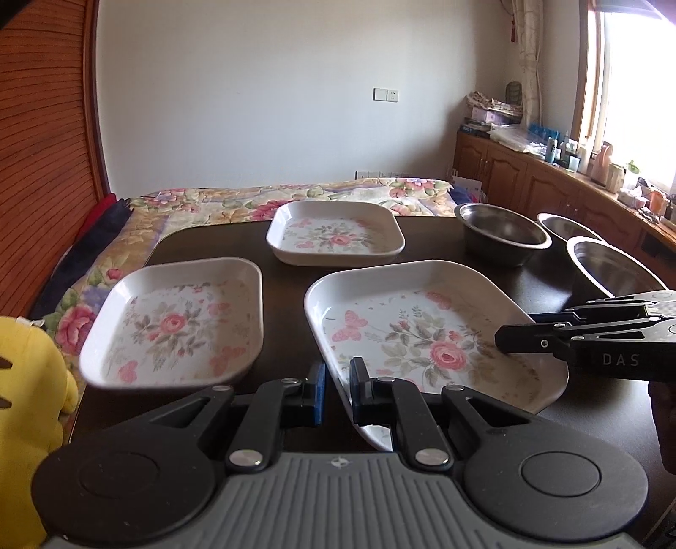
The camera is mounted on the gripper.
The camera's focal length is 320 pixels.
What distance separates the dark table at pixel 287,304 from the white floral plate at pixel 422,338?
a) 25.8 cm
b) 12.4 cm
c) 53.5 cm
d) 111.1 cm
b)

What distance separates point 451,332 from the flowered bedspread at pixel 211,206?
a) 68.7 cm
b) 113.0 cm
b)

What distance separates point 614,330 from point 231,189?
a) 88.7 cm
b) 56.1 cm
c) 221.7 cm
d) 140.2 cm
d)

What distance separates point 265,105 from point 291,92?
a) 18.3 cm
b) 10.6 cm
a)

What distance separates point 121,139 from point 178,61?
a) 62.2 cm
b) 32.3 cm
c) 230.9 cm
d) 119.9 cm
a)

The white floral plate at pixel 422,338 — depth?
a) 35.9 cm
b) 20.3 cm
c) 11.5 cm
b)

